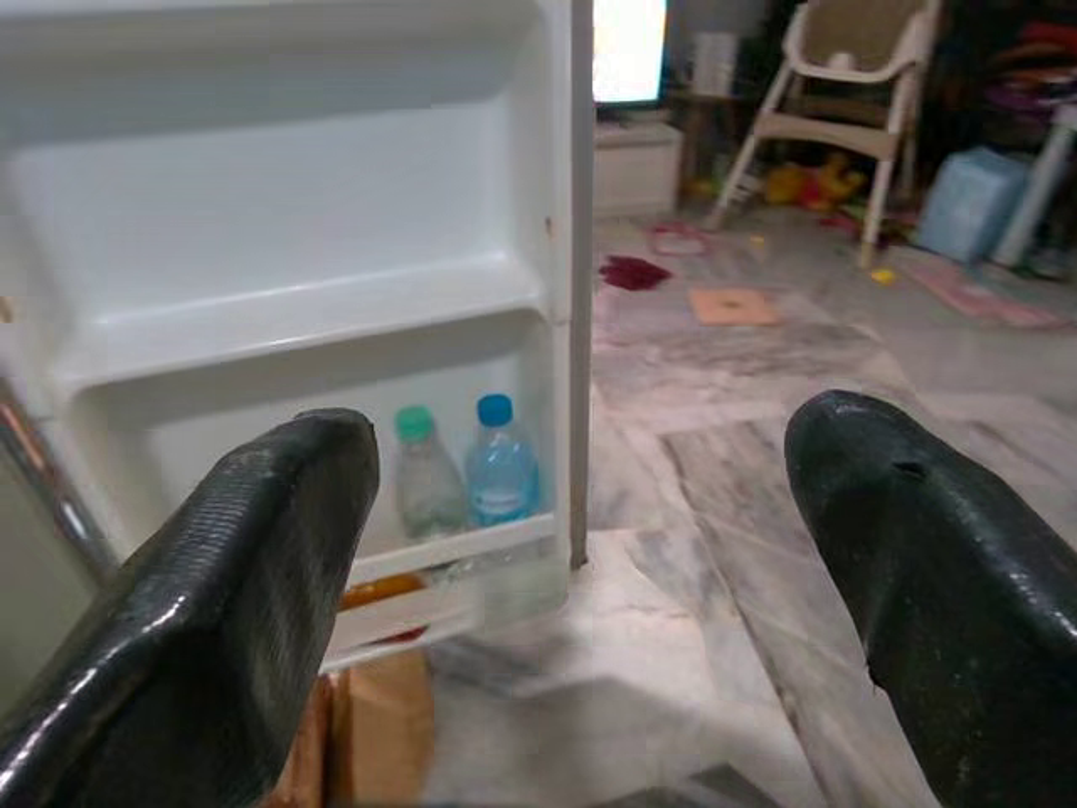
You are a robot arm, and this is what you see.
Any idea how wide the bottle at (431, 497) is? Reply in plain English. Somewhere near 0.05 m.
